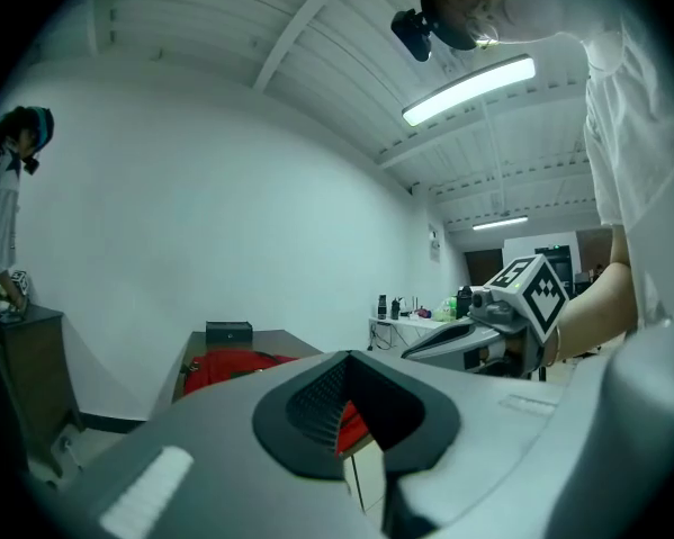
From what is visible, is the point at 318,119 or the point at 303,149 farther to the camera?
the point at 318,119

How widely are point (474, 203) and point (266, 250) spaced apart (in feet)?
13.385

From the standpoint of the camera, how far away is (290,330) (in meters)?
1.200

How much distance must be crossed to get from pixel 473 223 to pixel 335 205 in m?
4.135

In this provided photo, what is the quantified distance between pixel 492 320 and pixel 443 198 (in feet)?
11.672

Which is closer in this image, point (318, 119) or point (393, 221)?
point (318, 119)

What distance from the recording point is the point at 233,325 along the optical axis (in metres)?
0.831

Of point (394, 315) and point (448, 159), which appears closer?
point (394, 315)

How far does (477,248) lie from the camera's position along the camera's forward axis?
4.279 meters

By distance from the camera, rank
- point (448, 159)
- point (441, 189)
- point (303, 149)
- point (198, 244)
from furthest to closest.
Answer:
point (441, 189) → point (448, 159) → point (303, 149) → point (198, 244)

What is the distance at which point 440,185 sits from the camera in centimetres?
257.8

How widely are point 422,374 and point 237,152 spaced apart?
1.495m

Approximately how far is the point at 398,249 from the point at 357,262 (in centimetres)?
86.5

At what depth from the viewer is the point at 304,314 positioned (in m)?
1.282

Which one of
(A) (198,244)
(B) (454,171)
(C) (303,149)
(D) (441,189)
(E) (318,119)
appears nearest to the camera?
(A) (198,244)

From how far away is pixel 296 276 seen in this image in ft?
4.141

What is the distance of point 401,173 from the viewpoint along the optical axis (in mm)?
2426

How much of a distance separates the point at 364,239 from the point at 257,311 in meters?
1.240

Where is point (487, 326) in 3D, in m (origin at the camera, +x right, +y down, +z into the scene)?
(0.168, 0.064, 0.146)

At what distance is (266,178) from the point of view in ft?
3.725

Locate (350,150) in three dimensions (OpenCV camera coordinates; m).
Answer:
(0.151, -1.398, 1.755)

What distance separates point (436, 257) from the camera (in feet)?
8.467

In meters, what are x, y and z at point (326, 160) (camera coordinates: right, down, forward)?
(-0.104, -1.078, 1.515)
